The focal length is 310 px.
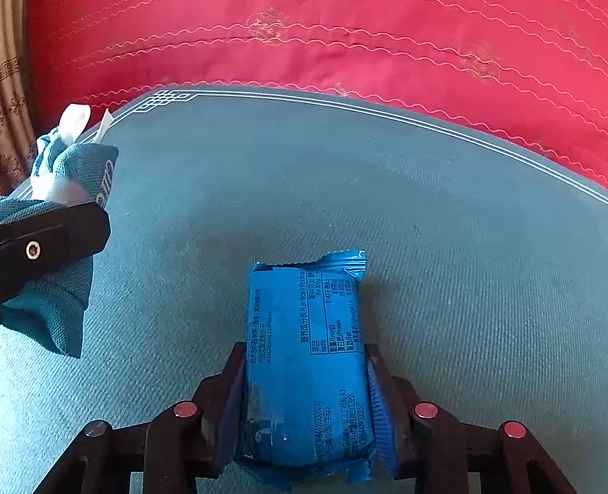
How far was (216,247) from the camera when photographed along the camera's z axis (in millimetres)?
170

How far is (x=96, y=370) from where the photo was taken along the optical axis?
115 millimetres

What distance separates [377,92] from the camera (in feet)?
1.310

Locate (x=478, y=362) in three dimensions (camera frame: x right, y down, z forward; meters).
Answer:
(0.082, 0.053, 0.122)

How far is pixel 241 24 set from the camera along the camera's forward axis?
387mm

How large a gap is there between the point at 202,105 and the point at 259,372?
12.72 inches

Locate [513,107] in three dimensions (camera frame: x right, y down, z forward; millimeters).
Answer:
(298, -208, 338)

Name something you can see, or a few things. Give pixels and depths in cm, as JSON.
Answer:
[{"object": "green mat", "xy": [479, 241], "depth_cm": 17.7}, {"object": "blue snack packet", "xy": [308, 362], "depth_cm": 10.1}]

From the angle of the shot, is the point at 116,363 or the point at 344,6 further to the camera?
the point at 344,6

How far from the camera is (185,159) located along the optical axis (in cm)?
23.8

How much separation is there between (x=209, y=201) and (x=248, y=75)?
1.134 ft

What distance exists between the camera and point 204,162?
23.4 centimetres

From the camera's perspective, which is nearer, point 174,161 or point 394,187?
point 394,187

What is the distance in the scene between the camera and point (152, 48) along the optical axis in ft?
1.390

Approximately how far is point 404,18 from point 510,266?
37.5cm

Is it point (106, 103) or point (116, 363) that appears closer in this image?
point (116, 363)

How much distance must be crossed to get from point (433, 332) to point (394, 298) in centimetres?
2.6

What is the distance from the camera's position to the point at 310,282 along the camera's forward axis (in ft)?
0.406
